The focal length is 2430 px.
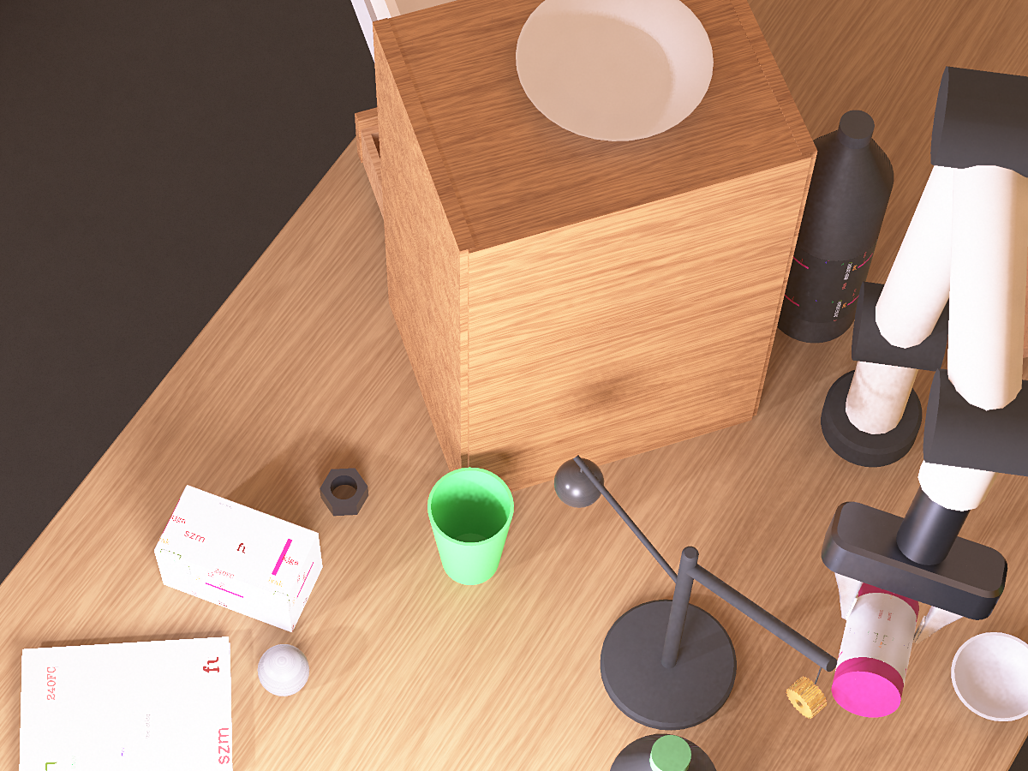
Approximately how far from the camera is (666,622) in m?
2.189

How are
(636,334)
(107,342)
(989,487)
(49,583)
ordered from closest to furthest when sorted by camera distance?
(989,487) < (636,334) < (49,583) < (107,342)

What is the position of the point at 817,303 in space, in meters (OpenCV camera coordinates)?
(0.284, -0.077, 2.274)

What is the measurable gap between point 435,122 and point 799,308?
0.525 m

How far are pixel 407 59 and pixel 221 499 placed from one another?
18.27 inches

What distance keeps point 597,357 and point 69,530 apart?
53.0cm

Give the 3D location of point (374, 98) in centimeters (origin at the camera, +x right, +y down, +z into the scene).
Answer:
(-18.5, -38.1, 322.3)

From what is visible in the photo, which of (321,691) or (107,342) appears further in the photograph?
(107,342)

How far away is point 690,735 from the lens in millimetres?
2155

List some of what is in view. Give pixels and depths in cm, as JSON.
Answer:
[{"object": "bottle", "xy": [875, 653], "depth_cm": 191.2}, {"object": "gear", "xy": [806, 697], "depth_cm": 191.1}]

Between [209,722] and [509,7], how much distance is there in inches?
26.79

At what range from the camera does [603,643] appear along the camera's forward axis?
2182 mm

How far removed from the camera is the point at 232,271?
121.87 inches

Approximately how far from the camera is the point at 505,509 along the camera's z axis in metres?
2.159

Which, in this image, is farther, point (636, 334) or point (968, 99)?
point (636, 334)

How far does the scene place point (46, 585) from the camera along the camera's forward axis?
2.211 metres

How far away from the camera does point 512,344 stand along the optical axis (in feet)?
6.585

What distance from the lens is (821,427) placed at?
7.520 ft
